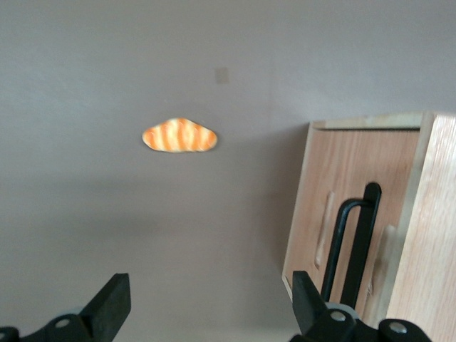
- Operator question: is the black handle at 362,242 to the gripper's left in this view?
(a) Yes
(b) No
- (b)
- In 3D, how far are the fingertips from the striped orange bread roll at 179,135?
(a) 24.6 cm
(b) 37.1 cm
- (b)
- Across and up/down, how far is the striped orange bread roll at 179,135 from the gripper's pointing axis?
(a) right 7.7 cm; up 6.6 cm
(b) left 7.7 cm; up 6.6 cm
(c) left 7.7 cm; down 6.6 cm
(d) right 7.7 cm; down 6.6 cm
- (b)
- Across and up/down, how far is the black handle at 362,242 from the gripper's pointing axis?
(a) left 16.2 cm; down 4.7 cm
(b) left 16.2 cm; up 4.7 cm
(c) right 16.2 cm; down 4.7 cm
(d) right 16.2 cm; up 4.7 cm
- (c)
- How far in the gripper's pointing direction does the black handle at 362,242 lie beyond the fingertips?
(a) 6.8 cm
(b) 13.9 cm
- (b)
